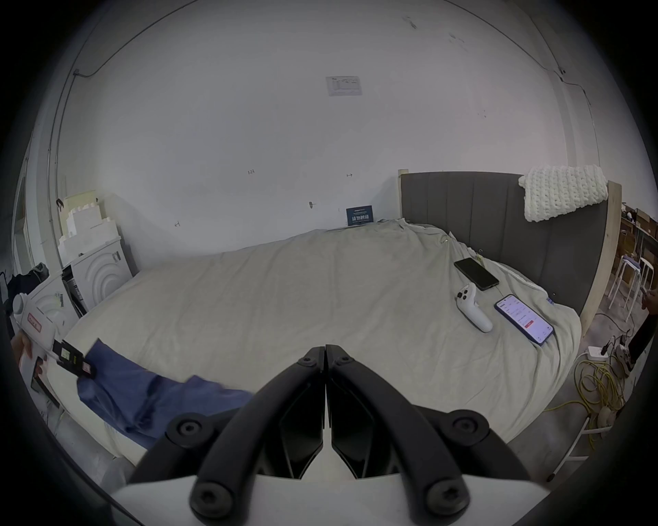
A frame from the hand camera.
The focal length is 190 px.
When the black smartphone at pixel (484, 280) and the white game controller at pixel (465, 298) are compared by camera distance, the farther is the black smartphone.
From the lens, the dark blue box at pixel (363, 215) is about 1.263 metres away.
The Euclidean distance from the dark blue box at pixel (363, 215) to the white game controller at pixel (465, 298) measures 0.985 metres.
